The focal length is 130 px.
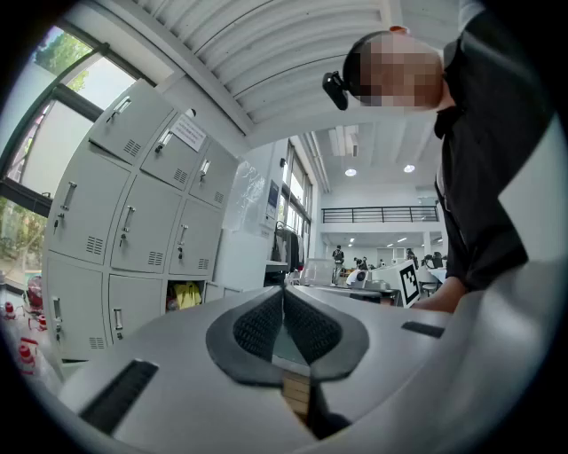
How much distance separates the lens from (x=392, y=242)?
5480mm

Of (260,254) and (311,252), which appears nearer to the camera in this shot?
(260,254)

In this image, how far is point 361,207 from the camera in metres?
5.991

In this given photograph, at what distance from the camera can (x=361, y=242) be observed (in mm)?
6084

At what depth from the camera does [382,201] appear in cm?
560.2

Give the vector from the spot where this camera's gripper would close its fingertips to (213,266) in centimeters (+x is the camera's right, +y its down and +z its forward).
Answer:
(-48.4, 23.7, 71.8)

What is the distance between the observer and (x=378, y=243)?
227.85 inches

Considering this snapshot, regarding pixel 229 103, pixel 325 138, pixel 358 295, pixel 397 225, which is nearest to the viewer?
pixel 358 295

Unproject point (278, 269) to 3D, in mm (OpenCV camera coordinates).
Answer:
(-79, 677, 1935)

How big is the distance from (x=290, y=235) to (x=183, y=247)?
6.719 ft

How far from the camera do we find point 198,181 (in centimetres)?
72.7

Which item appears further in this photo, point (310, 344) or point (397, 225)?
point (397, 225)

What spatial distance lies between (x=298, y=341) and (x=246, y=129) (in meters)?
2.155

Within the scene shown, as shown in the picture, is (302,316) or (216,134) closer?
(302,316)

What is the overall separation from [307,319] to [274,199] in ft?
8.122

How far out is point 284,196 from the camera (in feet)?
11.654

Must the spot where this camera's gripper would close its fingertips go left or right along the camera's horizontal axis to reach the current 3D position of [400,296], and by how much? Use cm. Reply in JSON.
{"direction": "right", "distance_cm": 15.0}

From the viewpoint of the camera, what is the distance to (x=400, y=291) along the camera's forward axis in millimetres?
134

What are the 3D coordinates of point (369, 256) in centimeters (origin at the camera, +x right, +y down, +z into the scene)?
(398.6, 153.0, 550.3)

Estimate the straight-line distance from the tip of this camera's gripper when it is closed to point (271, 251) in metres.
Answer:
2.365

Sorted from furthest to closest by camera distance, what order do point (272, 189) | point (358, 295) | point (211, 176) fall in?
point (272, 189), point (211, 176), point (358, 295)

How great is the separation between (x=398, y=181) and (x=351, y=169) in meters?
2.525

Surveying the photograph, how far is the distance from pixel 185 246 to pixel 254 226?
2.639 feet

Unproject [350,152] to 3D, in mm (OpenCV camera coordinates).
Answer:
(2596, -2773, 4568)

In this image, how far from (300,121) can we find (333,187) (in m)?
5.806

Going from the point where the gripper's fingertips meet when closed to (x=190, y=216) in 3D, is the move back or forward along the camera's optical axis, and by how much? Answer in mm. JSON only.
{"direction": "forward", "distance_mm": 579}

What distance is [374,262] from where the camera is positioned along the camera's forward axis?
5339 mm
